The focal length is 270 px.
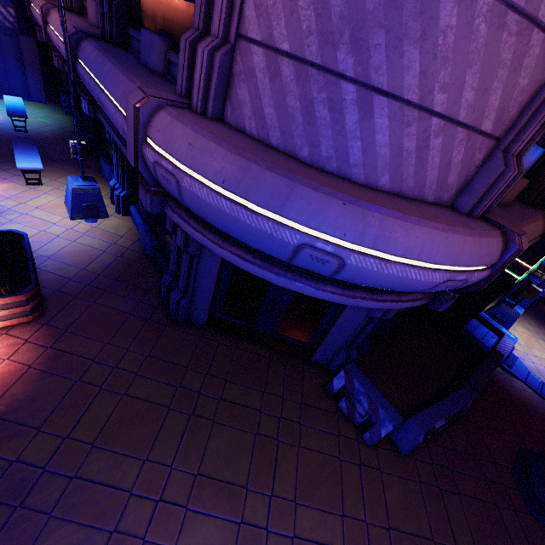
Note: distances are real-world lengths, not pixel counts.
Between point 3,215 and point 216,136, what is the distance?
26.8ft

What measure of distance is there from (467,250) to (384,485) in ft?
15.8

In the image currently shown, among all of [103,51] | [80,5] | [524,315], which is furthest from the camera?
[524,315]

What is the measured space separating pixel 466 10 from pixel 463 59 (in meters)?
0.40

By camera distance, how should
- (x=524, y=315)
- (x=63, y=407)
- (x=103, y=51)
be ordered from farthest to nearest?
(x=524, y=315) > (x=103, y=51) > (x=63, y=407)

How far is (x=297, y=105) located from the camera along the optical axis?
3.40 m

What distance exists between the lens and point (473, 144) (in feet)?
11.8

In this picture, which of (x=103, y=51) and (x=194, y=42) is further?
(x=103, y=51)

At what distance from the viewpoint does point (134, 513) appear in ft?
13.2

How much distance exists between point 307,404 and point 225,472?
86.6 inches

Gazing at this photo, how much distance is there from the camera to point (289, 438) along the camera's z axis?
5.47 m

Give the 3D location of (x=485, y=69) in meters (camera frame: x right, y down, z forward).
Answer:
(2.34, -2.23, 2.99)

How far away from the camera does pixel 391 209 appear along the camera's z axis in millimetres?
3242

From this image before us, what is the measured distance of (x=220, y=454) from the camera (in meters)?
4.91

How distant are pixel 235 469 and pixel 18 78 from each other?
2006 centimetres

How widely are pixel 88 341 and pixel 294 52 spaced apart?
6.30m

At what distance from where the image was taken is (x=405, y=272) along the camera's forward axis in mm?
3486

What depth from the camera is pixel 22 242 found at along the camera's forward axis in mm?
6277

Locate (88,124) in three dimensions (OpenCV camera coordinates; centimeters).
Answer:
(-762, -613, 1131)

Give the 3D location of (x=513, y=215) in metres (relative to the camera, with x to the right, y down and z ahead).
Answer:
(4.70, -1.11, 5.32)

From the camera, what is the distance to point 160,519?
4.05 metres

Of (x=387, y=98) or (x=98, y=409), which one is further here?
(x=98, y=409)

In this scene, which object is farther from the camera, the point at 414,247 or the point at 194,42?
the point at 194,42
